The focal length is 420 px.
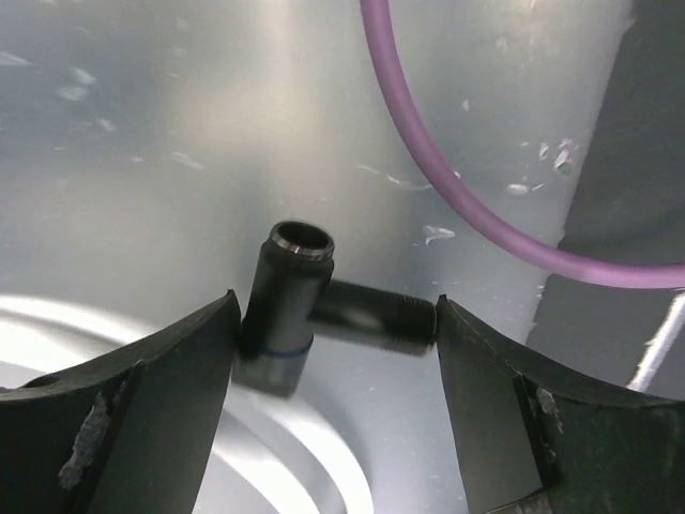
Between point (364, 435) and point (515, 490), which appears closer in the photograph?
point (515, 490)

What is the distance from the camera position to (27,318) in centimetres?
14.7

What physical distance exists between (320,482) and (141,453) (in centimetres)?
13.1

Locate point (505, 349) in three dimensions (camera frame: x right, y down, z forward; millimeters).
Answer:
(35, 22, 95)

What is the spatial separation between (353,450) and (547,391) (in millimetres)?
155

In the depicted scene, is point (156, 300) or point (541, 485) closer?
point (541, 485)

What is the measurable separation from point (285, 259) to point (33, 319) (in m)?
0.10

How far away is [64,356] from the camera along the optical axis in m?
0.14

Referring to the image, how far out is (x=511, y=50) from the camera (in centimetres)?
11.4

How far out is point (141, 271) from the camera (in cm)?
15.3

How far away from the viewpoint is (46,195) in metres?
0.14

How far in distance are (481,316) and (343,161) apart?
0.08 m

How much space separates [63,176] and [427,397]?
16.2 cm

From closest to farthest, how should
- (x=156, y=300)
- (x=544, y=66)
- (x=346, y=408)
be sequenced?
1. (x=544, y=66)
2. (x=156, y=300)
3. (x=346, y=408)

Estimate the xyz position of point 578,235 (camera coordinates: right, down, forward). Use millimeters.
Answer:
(77, -7, 142)

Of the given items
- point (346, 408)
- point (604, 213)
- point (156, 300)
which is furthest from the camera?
point (346, 408)

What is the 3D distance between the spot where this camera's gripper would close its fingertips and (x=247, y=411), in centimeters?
5.9

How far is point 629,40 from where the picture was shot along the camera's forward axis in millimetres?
112

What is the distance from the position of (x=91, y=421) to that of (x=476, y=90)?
0.392ft

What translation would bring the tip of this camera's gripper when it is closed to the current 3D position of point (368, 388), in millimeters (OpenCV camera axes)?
(13, 39, 33)

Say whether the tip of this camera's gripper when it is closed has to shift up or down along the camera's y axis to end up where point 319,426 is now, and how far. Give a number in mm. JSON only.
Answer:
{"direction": "down", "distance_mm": 56}

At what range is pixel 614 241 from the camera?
0.469 ft

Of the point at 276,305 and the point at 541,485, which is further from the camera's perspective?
the point at 276,305

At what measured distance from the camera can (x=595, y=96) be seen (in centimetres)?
12.0

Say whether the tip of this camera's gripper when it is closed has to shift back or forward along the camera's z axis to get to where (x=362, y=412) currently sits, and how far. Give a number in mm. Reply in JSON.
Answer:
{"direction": "forward", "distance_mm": 41}

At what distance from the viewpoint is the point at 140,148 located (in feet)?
0.43

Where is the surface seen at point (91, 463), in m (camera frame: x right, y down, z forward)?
(-0.042, 0.034, 0.068)
